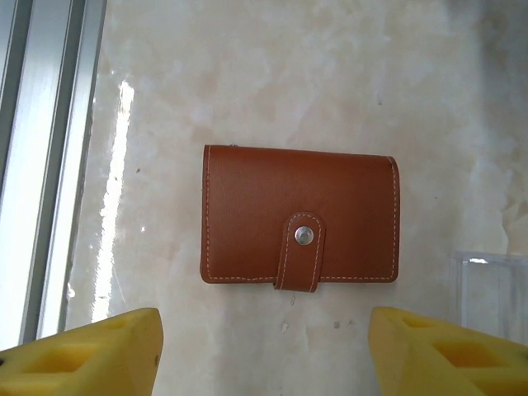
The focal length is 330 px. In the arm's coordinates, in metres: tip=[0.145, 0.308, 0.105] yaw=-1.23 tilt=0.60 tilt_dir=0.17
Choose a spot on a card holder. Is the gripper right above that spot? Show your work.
Card holder: pixel (248, 206)
Where the gripper would land: (245, 286)
Gap right in the picture: about 0.001 m
Gap up in the picture: about 0.043 m
Picture right, in the arm's axes = (cos(yaw), sin(yaw)) = (cos(-1.23), sin(-1.23)) = (0.334, -0.942)
Picture up, in the arm's axes = (-sin(yaw), cos(yaw)) = (0.942, 0.334)
Move = gap right * picture right + gap up * picture up = 0.001 * (0.334, -0.942) + 0.043 * (0.942, 0.334) = (0.041, 0.013) m
Goal = tip + move = (0.145, 0.308) + (0.041, 0.013) = (0.186, 0.321) m
Distance to move = sqrt(0.041^2 + 0.013^2) = 0.043 m
Lined up (within 0.02 m)? 0.043 >= 0.02, so no
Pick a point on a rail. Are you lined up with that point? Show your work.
Rail: pixel (49, 165)
Where the gripper would land: (245, 286)
Gap right in the picture: about -0.111 m
Gap up in the picture: about 0.068 m
Picture right, in the arm's axes = (cos(yaw), sin(yaw)) = (cos(-1.23), sin(-1.23)) = (0.334, -0.942)
Picture up, in the arm's axes = (-sin(yaw), cos(yaw)) = (0.942, 0.334)
Move = gap right * picture right + gap up * picture up = -0.111 * (0.334, -0.942) + 0.068 * (0.942, 0.334) = (0.027, 0.127) m
Goal = tip + move = (0.145, 0.308) + (0.027, 0.127) = (0.172, 0.435) m
Distance to move = sqrt(0.027^2 + 0.127^2) = 0.130 m
Lined up (within 0.02 m)? 0.130 >= 0.02, so no
